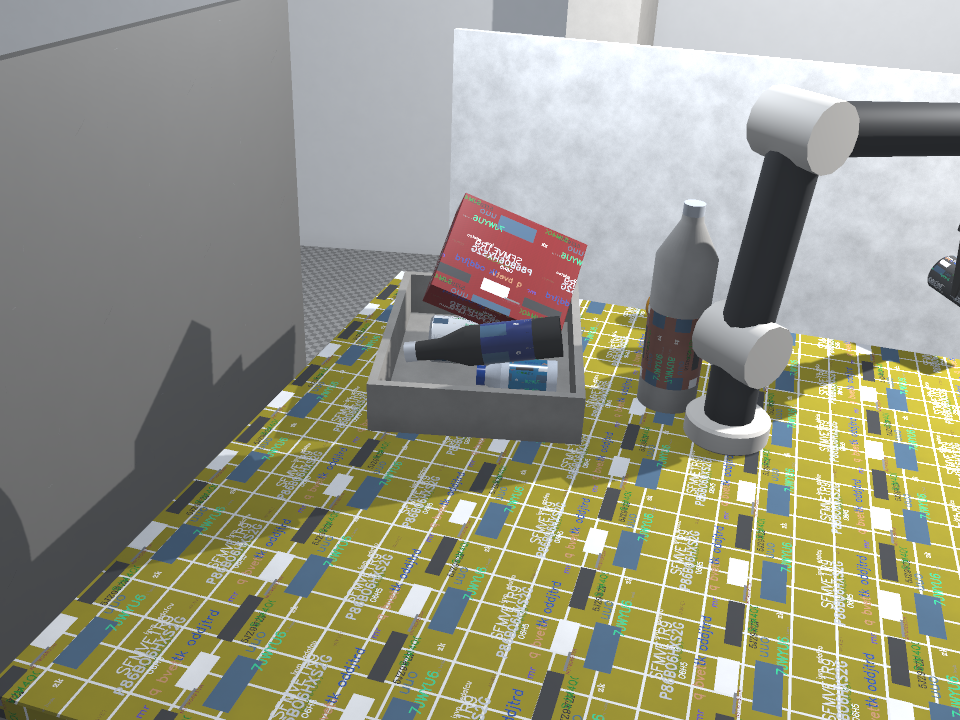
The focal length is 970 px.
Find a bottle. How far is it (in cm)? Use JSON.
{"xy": [519, 375], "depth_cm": 142.4}
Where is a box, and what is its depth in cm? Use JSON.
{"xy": [503, 267], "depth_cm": 147.5}
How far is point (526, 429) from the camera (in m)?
1.35
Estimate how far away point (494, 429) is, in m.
1.35
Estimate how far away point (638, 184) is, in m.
2.00
